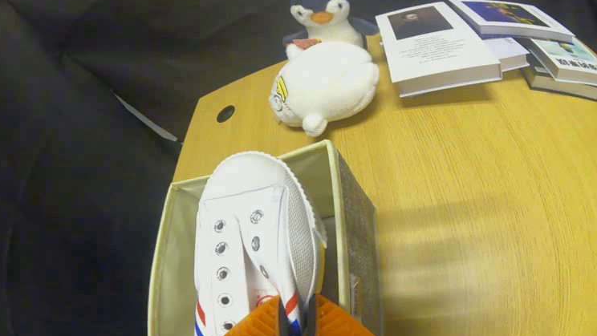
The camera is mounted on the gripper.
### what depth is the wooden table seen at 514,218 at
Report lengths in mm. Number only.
239

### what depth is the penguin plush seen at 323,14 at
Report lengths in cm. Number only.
37.6

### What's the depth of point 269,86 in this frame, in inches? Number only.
24.9

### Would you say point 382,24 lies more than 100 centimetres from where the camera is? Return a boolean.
false

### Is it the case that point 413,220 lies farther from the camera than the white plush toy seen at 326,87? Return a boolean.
false

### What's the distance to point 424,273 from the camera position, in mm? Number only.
263

